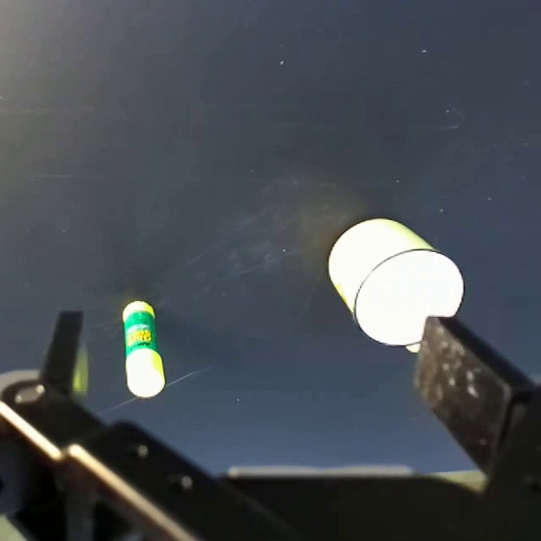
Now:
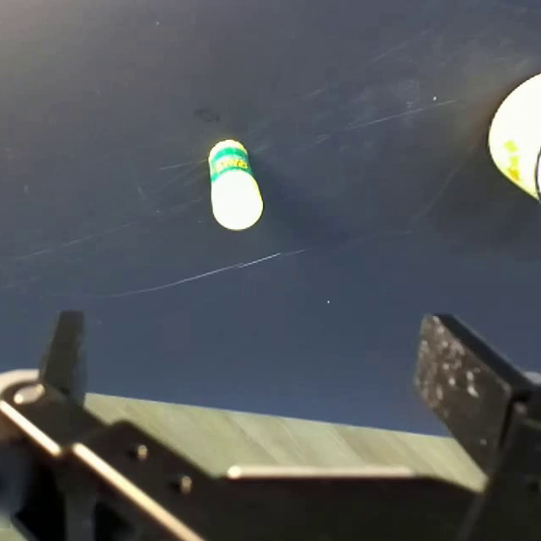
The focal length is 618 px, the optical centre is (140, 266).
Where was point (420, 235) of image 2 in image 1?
[296, 342]
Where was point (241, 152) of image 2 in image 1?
[146, 315]
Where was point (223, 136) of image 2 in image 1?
[131, 299]
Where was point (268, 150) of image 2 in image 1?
[167, 303]
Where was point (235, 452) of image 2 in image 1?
hidden
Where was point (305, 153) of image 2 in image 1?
[196, 301]
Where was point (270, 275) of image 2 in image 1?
[188, 388]
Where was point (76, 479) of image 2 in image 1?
on the gripper
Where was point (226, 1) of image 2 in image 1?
[113, 209]
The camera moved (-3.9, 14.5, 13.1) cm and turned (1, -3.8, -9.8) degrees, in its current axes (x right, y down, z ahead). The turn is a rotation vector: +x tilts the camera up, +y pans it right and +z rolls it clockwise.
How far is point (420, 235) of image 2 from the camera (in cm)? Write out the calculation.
In image 1: (296, 342)
Lens distortion: small
Without the rotation = (296, 342) rotated by (-1, 3.8, 9.8) degrees = (324, 384)
Parallax in y = 384 − 235 = 149 px
Pixels from centre = 384 − 266 = 118 px
Depth = (focal length × move down − pixels from centre × move ahead) / parallax = (618 × 14.5 − 118 × 13.1) / 149 = (8961 − 1545.8) / 149 = 7415.2 / 149 = 49.8 cm
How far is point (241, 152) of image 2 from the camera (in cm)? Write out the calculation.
In image 1: (146, 315)
Lens distortion: small
Without the rotation = (146, 315) rotated by (-1, 3.8, 9.8) degrees = (178, 330)
Parallax in y = 330 − 152 = 178 px
Pixels from centre = 330 − 266 = 64 px
Depth = (focal length × move down − pixels from centre × move ahead) / parallax = (618 × 14.5 − 64 × 13.1) / 178 = (8961 − 838.4) / 178 = 8122.6 / 178 = 45.6 cm
